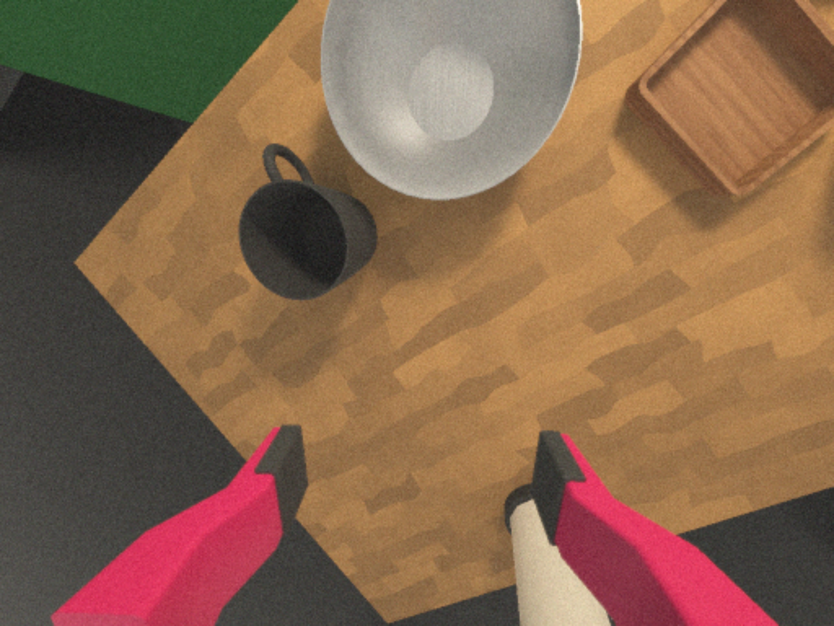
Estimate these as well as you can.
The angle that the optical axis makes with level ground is 70°.
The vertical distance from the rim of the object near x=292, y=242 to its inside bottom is 97 millimeters.
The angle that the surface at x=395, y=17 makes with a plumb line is 46°.
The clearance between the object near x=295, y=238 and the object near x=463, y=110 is 32 millimeters.
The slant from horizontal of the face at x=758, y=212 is 0°.
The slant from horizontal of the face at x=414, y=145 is 38°.
